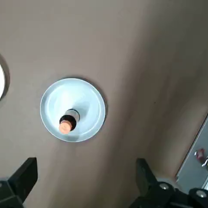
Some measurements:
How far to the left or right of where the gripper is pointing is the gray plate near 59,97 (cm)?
About 10.4 cm to the left.
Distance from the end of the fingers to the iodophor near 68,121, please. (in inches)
About 10.0 in.
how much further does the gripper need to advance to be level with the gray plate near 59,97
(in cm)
I'd say 32.9 cm.
